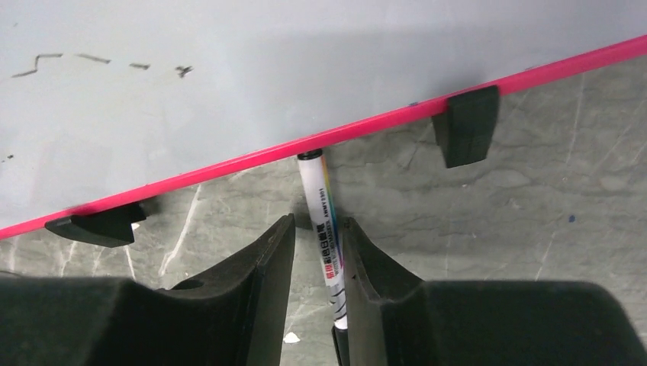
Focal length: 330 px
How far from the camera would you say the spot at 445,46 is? 7.8 centimeters
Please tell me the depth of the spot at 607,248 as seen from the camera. 14.2 centimeters
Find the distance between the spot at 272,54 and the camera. 7.8 centimeters
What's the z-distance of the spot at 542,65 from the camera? 8.4 centimeters
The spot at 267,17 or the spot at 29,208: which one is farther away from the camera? The spot at 29,208
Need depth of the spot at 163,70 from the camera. 8.0 centimeters
